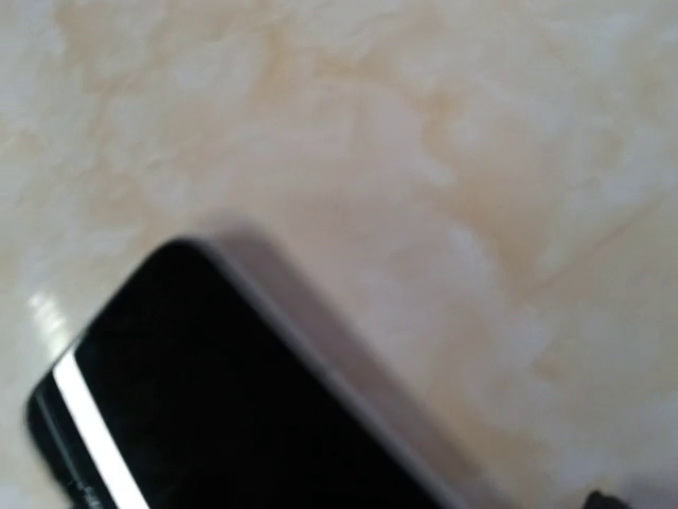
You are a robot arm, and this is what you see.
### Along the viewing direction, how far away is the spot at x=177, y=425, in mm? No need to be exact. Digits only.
100

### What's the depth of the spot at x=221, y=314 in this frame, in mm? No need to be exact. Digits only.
106

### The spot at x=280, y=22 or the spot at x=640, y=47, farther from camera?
spot at x=280, y=22

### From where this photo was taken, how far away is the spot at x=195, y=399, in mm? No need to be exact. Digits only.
101

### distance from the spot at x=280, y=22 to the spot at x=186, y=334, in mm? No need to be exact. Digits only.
85

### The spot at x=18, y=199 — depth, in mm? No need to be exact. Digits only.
149

